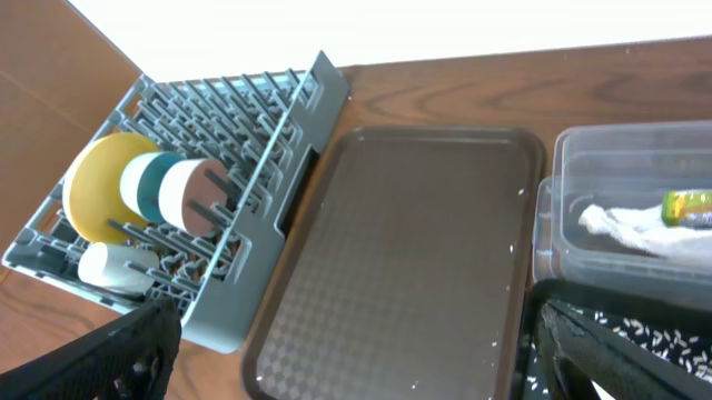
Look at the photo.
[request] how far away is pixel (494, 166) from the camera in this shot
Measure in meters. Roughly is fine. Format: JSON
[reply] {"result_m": 0.46}
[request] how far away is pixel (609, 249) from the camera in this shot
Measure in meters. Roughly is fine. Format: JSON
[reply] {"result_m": 0.35}
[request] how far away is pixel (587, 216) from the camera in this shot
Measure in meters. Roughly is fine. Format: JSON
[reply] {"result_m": 0.36}
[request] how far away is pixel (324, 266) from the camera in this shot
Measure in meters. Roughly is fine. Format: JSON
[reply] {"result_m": 0.48}
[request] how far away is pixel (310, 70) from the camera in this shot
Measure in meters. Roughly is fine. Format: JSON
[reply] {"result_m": 0.57}
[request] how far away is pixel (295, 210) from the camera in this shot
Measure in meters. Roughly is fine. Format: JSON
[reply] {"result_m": 0.55}
